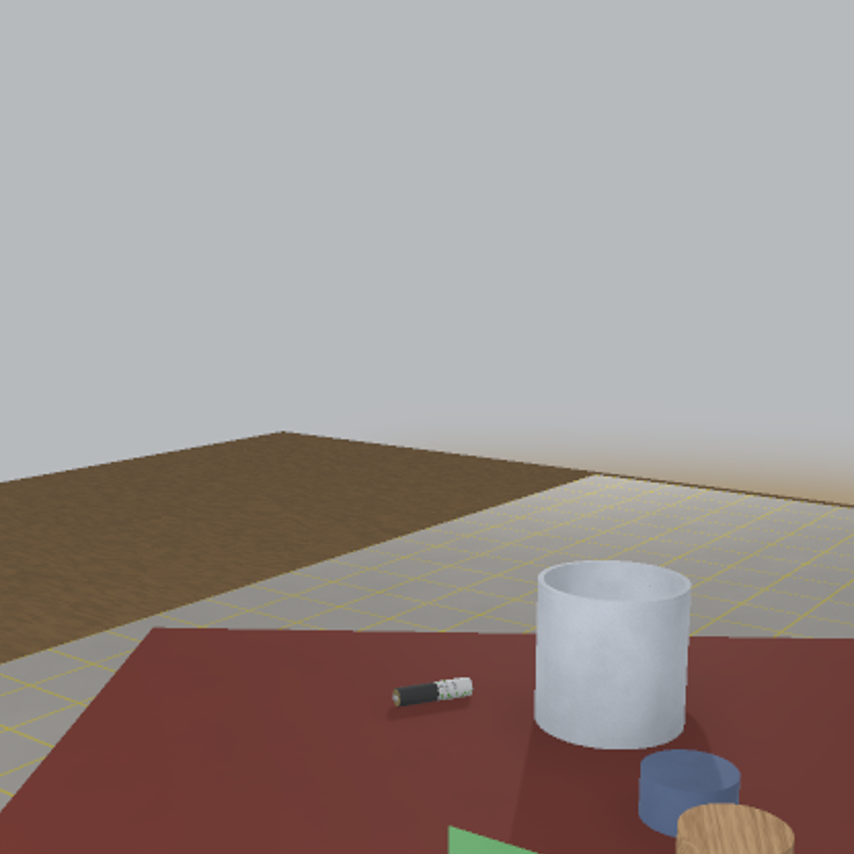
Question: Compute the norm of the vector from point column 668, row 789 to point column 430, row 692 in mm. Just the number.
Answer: 176

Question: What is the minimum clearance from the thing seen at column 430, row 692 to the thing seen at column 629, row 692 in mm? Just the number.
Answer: 37

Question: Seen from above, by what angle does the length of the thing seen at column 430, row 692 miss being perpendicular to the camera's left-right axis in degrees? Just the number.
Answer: 66

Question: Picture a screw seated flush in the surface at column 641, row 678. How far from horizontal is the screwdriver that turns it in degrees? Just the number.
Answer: 0

